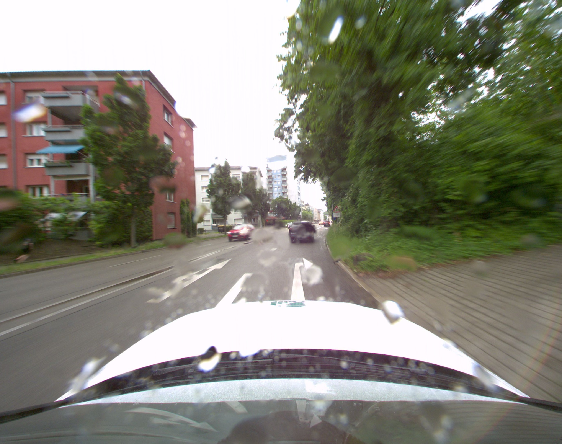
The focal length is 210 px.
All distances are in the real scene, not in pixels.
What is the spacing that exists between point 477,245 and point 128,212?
20.1 m

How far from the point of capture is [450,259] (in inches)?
207

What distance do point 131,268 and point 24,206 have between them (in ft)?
30.3

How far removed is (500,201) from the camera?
5.79 meters

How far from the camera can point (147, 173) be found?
45.9ft

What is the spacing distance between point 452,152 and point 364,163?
95.1 inches

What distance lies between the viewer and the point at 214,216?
170ft

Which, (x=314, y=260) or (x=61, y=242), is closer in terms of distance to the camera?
(x=314, y=260)

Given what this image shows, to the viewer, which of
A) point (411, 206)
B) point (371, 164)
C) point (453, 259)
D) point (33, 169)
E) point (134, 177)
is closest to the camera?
point (453, 259)

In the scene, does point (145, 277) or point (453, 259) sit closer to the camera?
point (453, 259)

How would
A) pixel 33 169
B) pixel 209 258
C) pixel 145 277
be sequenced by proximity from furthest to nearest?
pixel 33 169 → pixel 209 258 → pixel 145 277

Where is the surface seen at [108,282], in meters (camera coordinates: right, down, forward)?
(-4.92, 1.70, 5.85)

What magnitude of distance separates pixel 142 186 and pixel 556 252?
1915 cm

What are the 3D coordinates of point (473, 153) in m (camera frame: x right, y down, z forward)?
(5.32, -1.88, 5.94)

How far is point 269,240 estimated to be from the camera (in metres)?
17.1

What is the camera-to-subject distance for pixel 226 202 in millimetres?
27564

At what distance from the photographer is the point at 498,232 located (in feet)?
18.1

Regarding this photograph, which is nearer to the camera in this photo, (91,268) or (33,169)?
(91,268)

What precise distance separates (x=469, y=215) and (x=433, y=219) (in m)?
0.95

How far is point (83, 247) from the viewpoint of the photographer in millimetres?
14093

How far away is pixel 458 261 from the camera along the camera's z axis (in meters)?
5.12

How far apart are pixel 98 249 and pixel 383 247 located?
1799 cm

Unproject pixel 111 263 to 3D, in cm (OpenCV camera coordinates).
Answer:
(-784, 192, 953)
